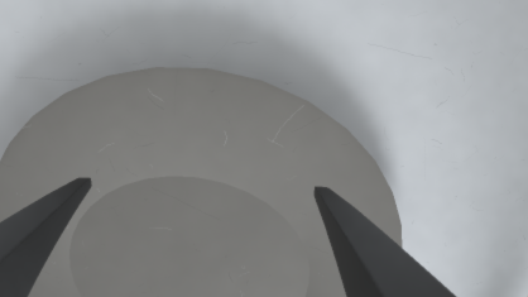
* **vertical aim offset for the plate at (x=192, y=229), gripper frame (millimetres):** down: 45
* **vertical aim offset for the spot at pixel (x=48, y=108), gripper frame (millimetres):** up: 24
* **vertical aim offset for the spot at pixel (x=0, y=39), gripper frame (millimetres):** up: 59
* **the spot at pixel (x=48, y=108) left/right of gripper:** left
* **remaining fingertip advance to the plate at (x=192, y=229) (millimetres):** 38
